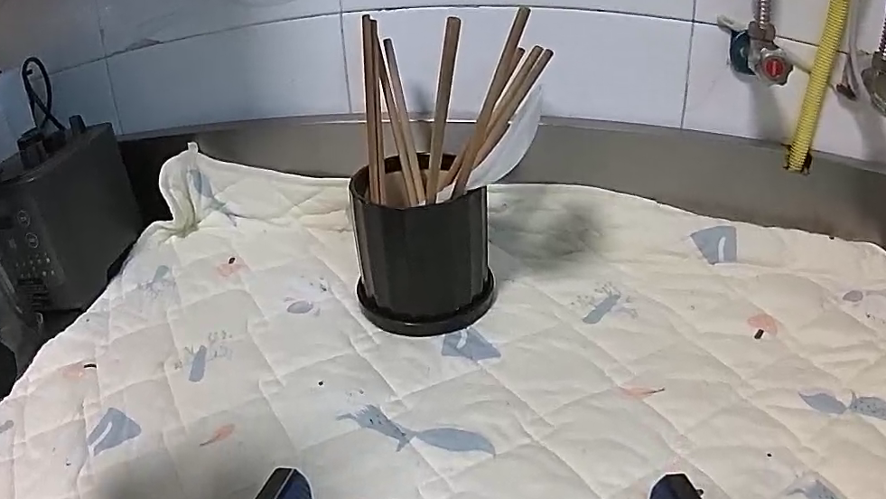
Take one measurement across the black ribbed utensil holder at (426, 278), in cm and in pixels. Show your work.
Actual size ≈ 9.6 cm
Edge pixels: (359, 254), (486, 245)
Size in pixels = √((486 - 359)² + (254 - 245)²) = 127 px
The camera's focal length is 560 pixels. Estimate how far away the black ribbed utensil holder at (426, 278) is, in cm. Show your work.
Depth = focal length × actual size / size in pixels = 560 × 9.6 / 127 = 42.3 cm
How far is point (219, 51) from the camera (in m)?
0.50
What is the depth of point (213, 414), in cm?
36.2
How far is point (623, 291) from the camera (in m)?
0.46
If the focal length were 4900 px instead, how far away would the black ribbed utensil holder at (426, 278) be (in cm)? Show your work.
Depth = focal length × actual size / size in pixels = 4900 × 9.6 / 127 = 370.4 cm
